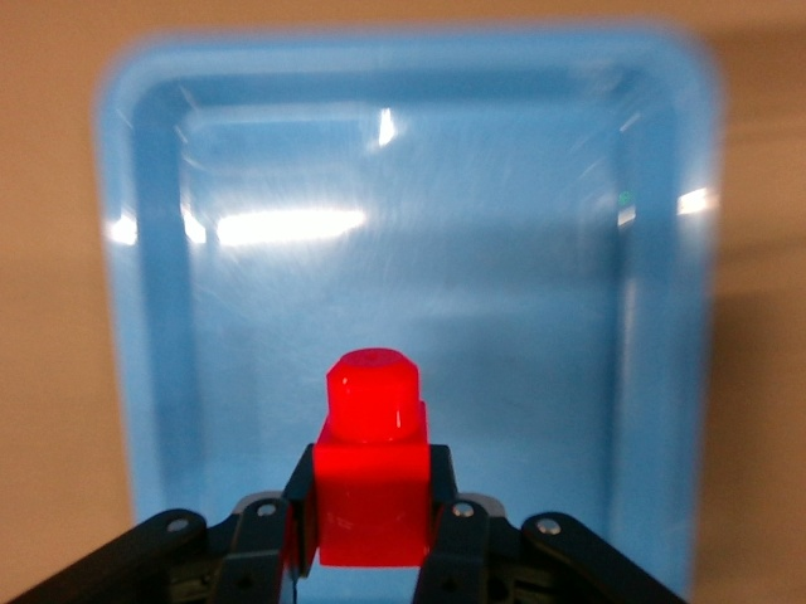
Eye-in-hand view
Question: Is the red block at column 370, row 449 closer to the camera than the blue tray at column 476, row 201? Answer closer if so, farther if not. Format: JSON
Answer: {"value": "closer"}

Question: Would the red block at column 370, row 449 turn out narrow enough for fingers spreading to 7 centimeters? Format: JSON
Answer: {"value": true}

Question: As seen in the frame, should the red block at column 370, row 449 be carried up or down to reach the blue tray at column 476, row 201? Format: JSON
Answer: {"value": "up"}

